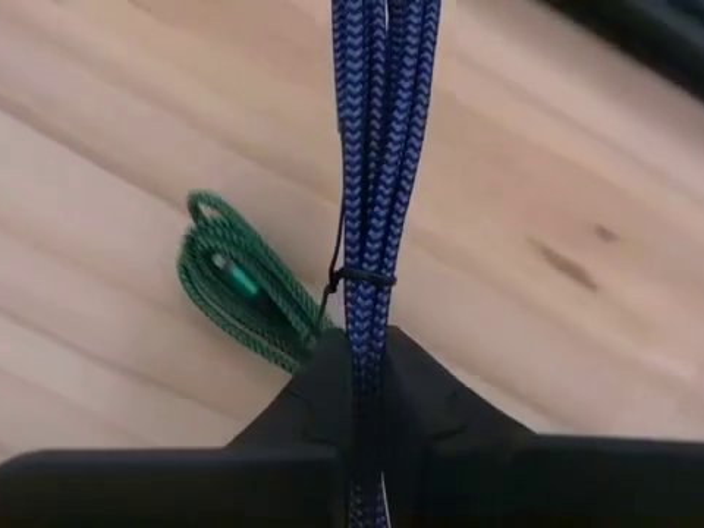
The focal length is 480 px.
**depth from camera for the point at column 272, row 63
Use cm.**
roughly 16.4 cm

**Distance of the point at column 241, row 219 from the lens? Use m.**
roughly 0.151 m

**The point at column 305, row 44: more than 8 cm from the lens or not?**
yep

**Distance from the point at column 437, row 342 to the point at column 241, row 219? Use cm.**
roughly 8.1 cm

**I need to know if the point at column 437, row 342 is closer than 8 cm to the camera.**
nope

